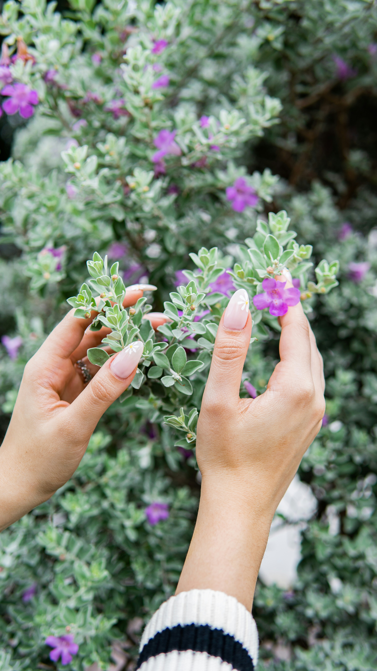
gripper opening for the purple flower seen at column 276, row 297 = 1.0 inches
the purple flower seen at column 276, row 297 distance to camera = 11.3 inches
